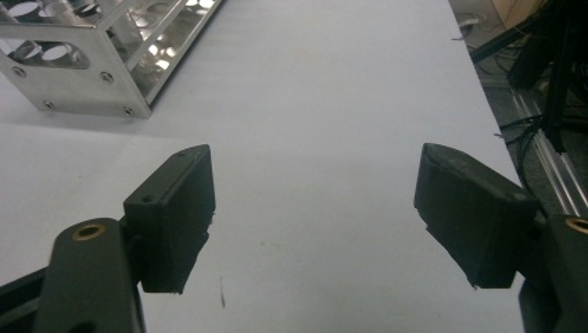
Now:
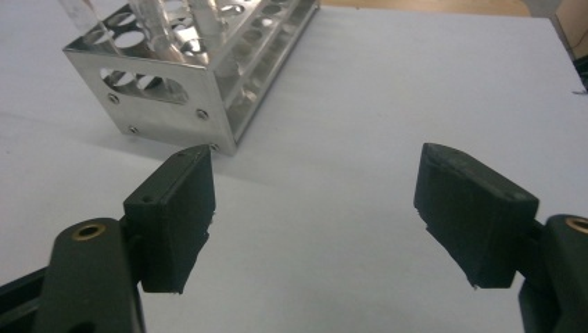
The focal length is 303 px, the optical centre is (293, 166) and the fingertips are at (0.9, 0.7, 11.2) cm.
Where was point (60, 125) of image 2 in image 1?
out of view
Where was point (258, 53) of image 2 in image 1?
[163, 20]
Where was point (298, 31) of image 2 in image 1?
[214, 5]
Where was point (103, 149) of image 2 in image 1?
[21, 126]
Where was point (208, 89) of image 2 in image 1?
[104, 49]
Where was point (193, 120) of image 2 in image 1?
[100, 84]
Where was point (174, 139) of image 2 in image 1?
[89, 109]
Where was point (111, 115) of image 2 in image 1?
[23, 92]
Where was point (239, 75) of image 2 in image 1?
[143, 40]
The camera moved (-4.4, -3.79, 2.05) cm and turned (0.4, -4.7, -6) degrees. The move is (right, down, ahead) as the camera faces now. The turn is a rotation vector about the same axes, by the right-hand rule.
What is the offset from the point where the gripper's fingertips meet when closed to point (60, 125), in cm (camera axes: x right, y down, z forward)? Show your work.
Same point in image 1: out of view, so can't triangulate
Depth ≈ 25.3 cm
Right of the camera ≈ -19.7 cm
Down from the camera ≈ -3.5 cm
Offset = (right, down, depth) − fingertips = (-19.7, -3.5, 25.3) − (0.9, 0.7, 11.2) = (-20.6, -4.2, 14.1) cm
Between the fingers? no
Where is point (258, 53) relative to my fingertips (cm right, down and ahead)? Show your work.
Same point in image 1: (163, 20)
Lens distortion: small
With the camera's turn undone = (163, 20) rotated by (-0.4, 4.7, 6) degrees = (207, 16)
Shift in x = 207 − 258 = -51 px
Pixels from centre = 207 − 293 = -86 px
Depth = (focal length × move right − pixels from centre × move ahead) ÷ shift = (303 × (-4.4) − (-86) × 2.05) ÷ (-51) = (-1333.2 − (-176.3)) ÷ (-51) = -1156.9 ÷ (-51) = 22.7 cm
Right of the camera = (x − centre x) × depth ÷ focal length = (258 − 293) × 22.7 ÷ 303 = -2.6 cm
Down from the camera = (y − centre y) × depth ÷ focal length = (53 − 166) × 22.7 ÷ 303 = -8.5 cm
Offset = (right, down, depth) − fingertips = (-2.6, -8.5, 22.7) − (0.9, 0.7, 11.2) = (-3.5, -9.2, 11.5) cm
Between the fingers? no
